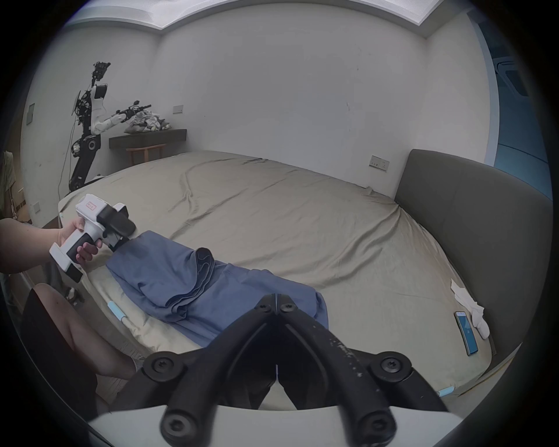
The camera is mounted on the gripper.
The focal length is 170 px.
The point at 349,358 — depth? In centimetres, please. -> about 4.5 centimetres
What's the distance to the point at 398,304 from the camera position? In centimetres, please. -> about 29.9 centimetres
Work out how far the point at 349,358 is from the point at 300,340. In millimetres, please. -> about 24 millimetres
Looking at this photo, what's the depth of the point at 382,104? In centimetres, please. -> about 95.6 centimetres
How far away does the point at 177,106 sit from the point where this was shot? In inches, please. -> about 53.2 inches
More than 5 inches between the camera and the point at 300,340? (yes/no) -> no
